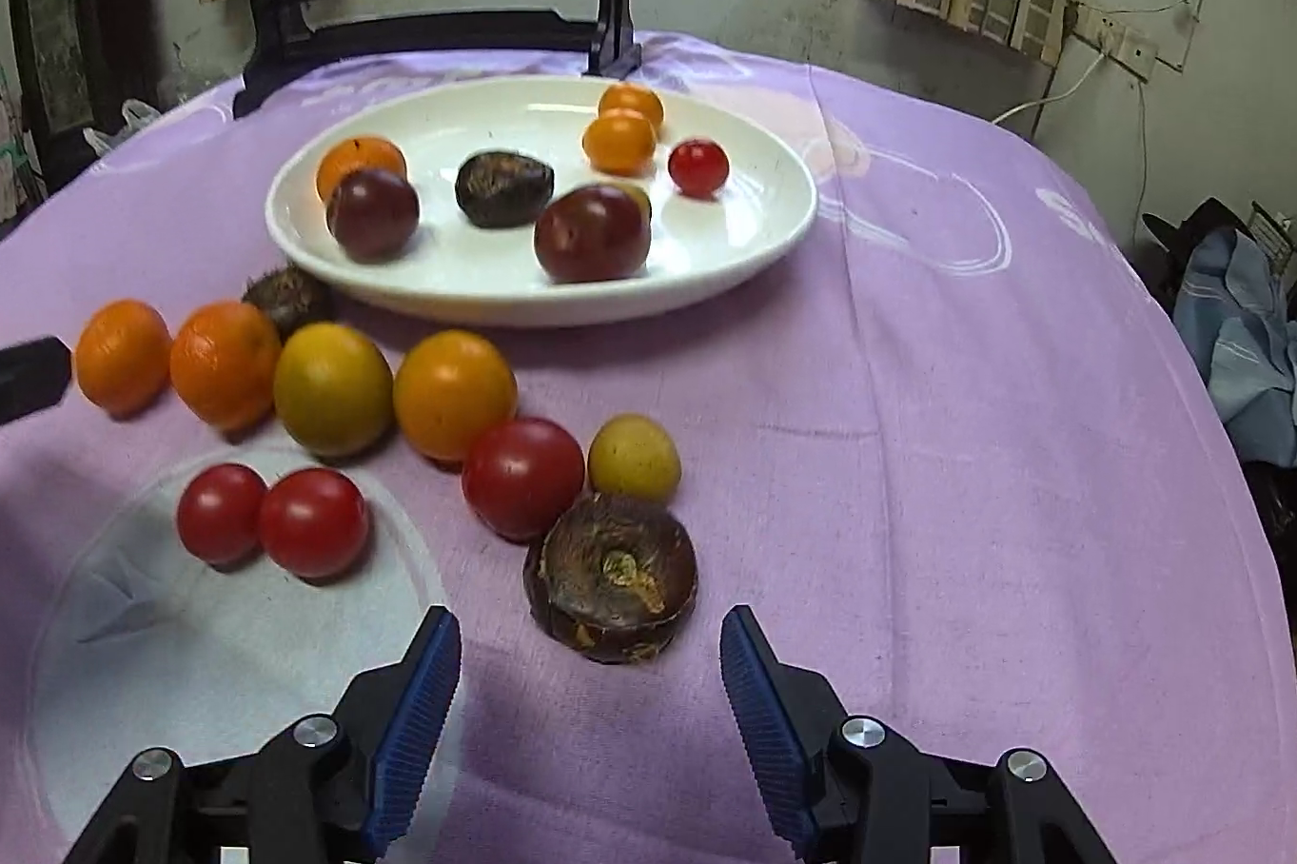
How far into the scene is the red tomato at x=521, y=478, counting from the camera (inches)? ~5.7 in
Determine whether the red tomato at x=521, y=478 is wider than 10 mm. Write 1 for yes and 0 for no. 1
